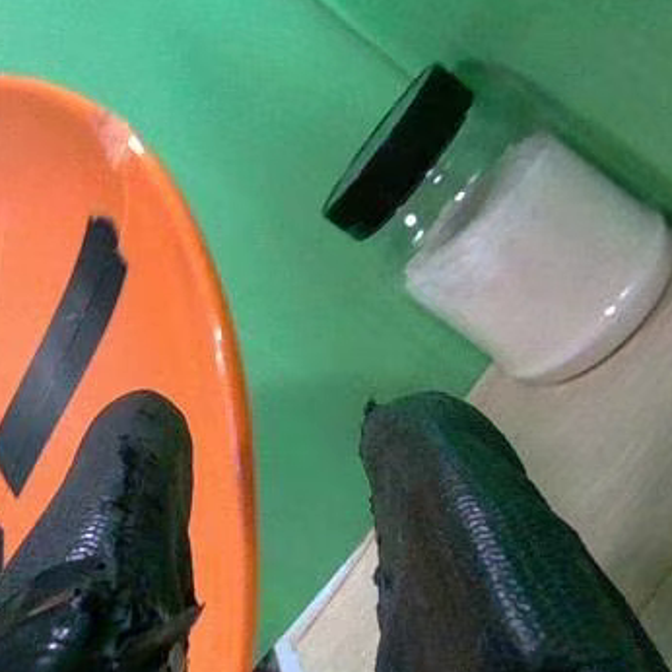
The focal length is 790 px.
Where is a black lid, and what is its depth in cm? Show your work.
Location: (422, 123)
Endpoints: (343, 228), (456, 77)
Size in pixels = √((456 − 343)² + (228 − 77)²) = 189 px
Physical size ≈ 9.4 cm
Depth = focal length × physical size / size in pixels = 790 × 9.4 / 189 = 39.3 cm
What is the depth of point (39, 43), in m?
0.508
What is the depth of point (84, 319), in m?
0.189
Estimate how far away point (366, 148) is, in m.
0.459
